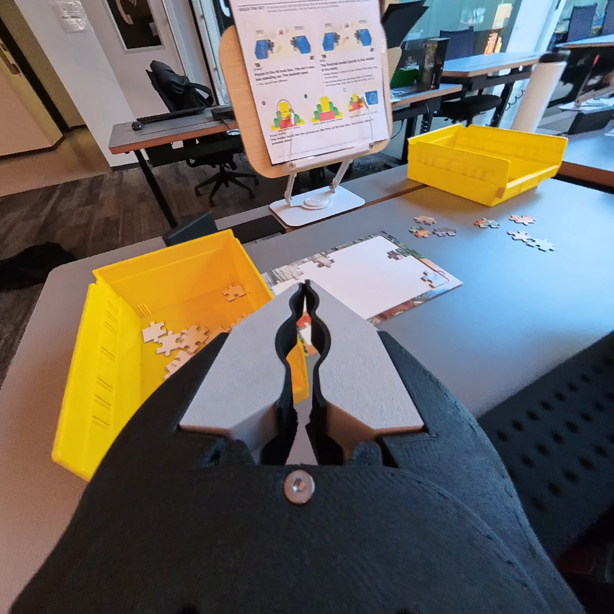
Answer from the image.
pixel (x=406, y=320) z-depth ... 39.2 centimeters
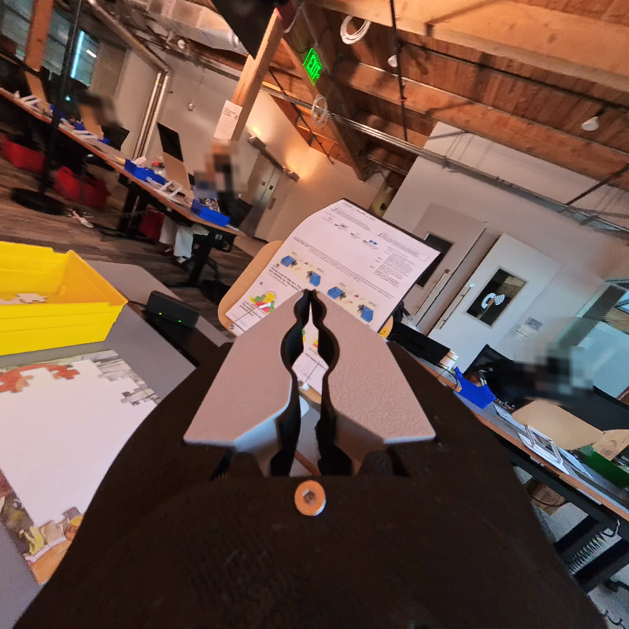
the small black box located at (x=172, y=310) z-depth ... 70.3 centimeters
